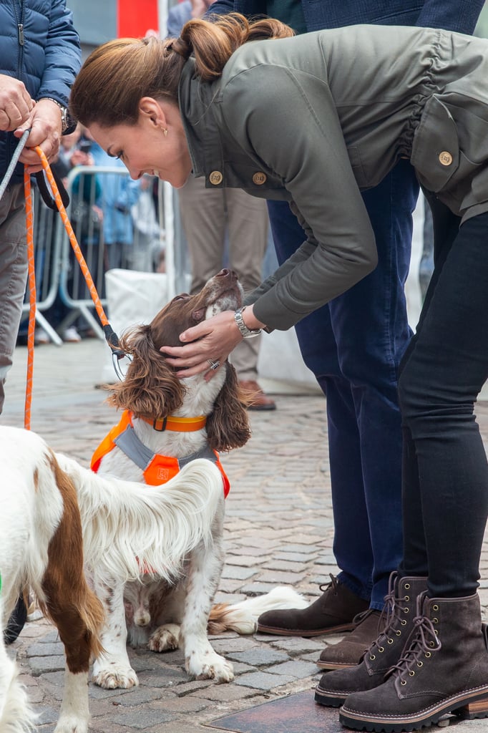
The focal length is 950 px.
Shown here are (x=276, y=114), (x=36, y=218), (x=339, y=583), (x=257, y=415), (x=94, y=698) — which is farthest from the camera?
(x=36, y=218)

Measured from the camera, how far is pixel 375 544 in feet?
9.50

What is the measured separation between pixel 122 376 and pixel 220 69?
120 centimetres

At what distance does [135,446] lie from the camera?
128 inches

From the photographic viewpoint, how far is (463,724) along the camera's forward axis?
238 centimetres

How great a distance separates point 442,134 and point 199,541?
148 cm

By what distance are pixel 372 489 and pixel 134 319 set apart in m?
5.32

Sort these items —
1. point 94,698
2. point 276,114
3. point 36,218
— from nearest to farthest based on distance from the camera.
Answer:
point 276,114, point 94,698, point 36,218

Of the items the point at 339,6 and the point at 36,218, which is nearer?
the point at 339,6

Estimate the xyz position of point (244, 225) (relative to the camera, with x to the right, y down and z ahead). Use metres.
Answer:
(0.00, -1.05, 7.05)

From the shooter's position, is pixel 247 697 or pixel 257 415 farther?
pixel 257 415

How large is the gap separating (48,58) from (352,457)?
1.75 m

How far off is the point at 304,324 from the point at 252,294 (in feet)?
1.19

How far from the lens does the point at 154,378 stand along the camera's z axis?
128 inches

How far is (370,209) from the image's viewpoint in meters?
2.83

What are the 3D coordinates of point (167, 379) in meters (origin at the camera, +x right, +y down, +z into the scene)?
(-0.26, 0.05, 3.23)

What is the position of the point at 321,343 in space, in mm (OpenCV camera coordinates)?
(258, -75, 3148)

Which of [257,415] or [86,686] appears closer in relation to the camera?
[86,686]

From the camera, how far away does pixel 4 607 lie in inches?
84.7

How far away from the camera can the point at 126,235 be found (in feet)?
38.6

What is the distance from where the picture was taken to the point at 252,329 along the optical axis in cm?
266

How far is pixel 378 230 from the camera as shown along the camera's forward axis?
2.83 m

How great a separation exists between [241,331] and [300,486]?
8.58 ft
